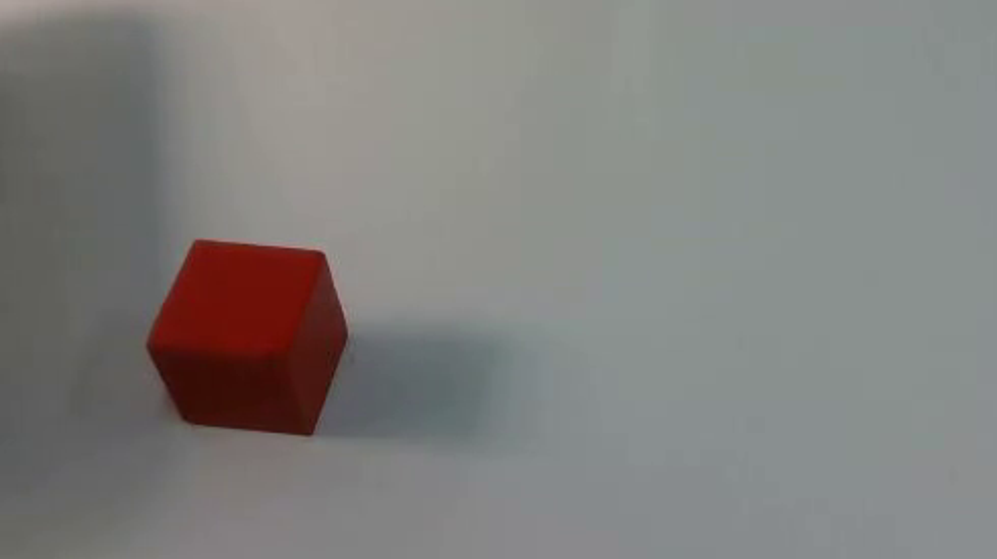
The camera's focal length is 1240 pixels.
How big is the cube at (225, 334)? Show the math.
Real span ≈ 7.2 cm
Edge pixels: (153, 327), (345, 346)
Span in pixels = √((345 - 153)² + (346 - 327)²) = 193 px
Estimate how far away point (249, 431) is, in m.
0.458
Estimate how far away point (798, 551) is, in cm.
42.3
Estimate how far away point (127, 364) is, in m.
0.479
